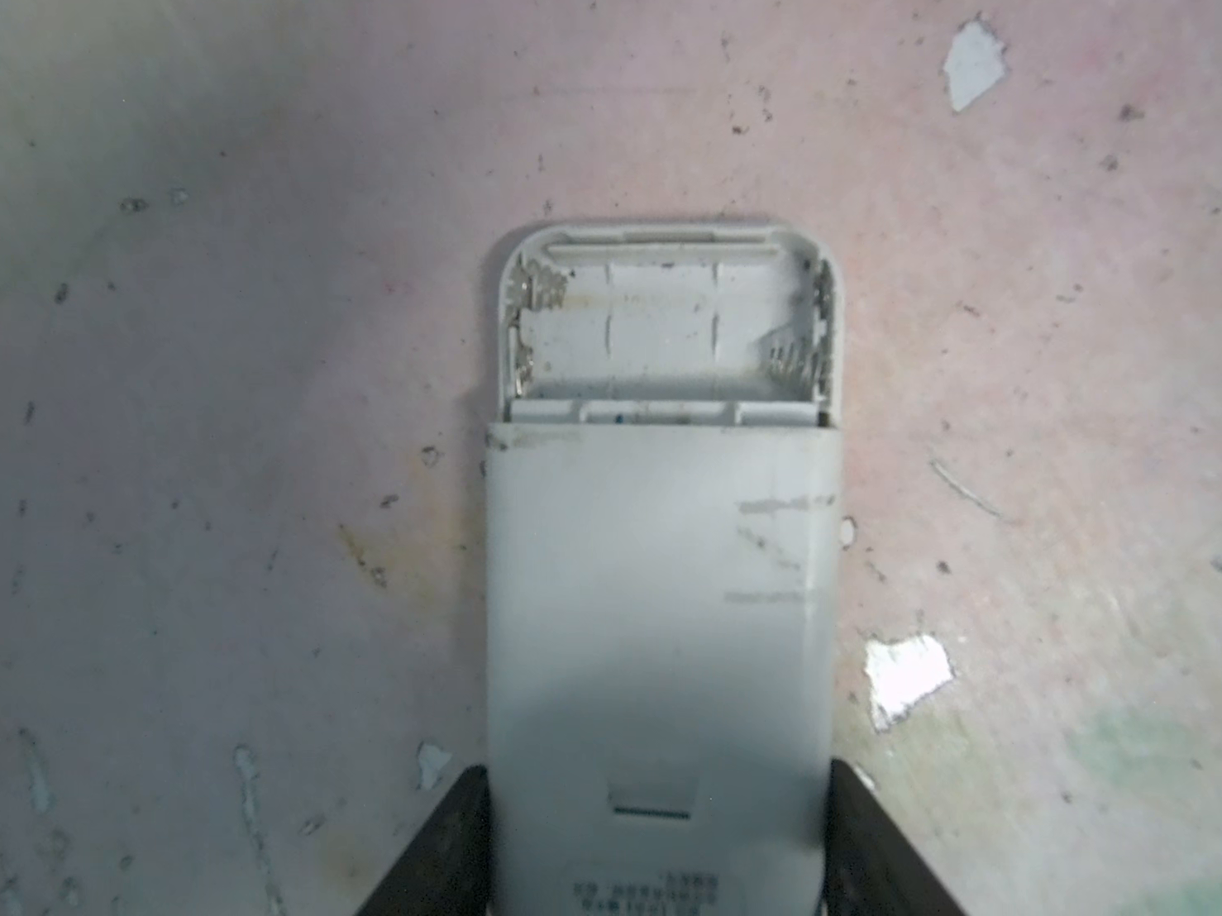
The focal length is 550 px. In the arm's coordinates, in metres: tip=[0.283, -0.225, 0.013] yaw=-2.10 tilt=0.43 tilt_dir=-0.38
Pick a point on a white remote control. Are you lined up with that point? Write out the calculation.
White remote control: at (655, 568)
Where the gripper would land: (645, 789)
Offset right in the image: about 0.002 m
Offset up in the image: about 0.037 m
Image right, in the arm's axes = (cos(yaw), sin(yaw)) = (cos(-2.10), sin(-2.10)) = (-0.505, -0.863)
Image up, in the arm's axes = (-sin(yaw), cos(yaw)) = (0.863, -0.505)
Move = offset right * image right + offset up * image up = 0.002 * (-0.505, -0.863) + 0.037 * (0.863, -0.505) = (0.031, -0.020) m
Target = tip + move = (0.283, -0.225) + (0.031, -0.020) = (0.314, -0.245) m
Length of the move = sqrt(0.031^2 + (-0.020)^2) = 0.037 m
Lined up (within 0.02 m)? 0.037 >= 0.02, so no
